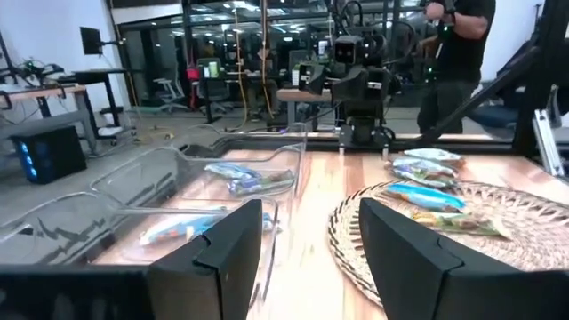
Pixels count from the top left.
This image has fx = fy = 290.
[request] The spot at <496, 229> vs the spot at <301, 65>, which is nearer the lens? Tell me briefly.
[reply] The spot at <496, 229>, by the look of it.
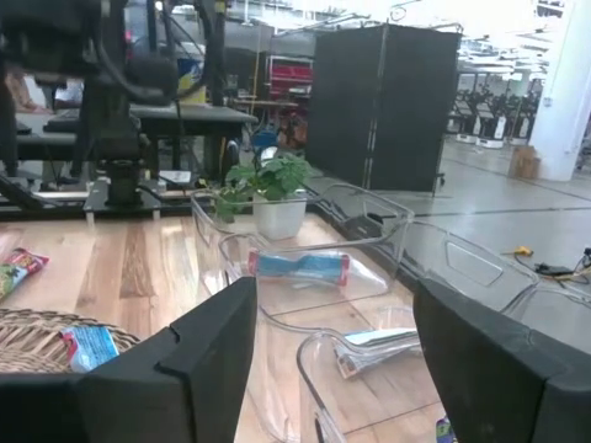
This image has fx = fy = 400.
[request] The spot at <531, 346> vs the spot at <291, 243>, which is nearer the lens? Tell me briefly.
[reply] The spot at <531, 346>, by the look of it.
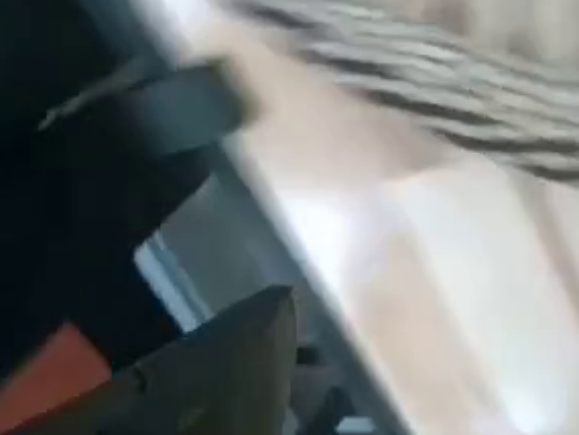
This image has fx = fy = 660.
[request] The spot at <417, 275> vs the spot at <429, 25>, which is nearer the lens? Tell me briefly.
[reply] The spot at <429, 25>, by the look of it.
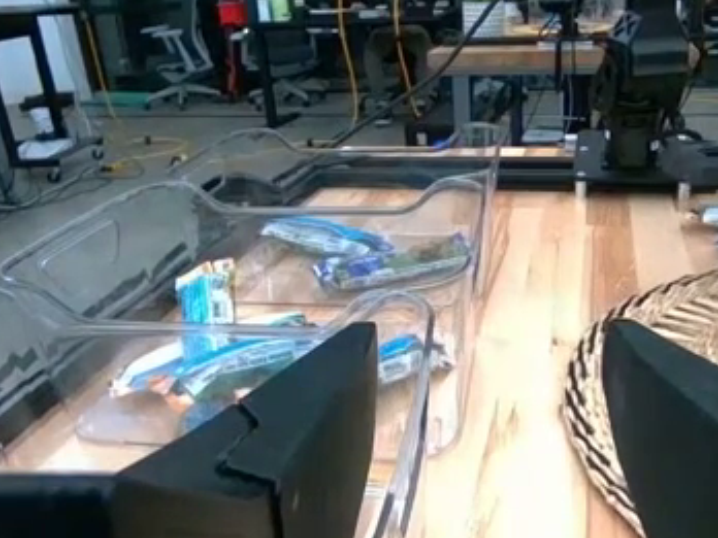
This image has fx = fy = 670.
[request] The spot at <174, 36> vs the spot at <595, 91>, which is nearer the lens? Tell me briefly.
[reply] The spot at <595, 91>, by the look of it.
